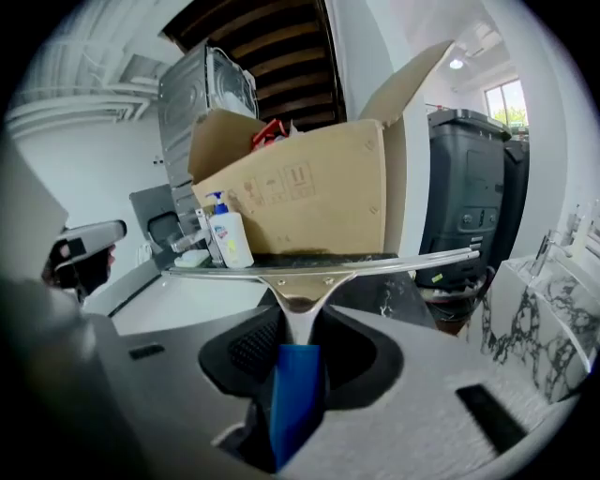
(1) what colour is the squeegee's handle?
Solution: blue
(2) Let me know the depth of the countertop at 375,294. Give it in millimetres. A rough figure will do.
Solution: 217 mm.
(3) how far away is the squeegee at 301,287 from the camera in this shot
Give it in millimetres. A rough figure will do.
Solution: 110 mm.
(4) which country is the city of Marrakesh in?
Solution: Morocco
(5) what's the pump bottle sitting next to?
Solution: It's next to the open cardboard box.
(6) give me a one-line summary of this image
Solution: A gripper holds a squeegee in a cluttered room with an open cardboard box, a pump bottle and large dark bins.
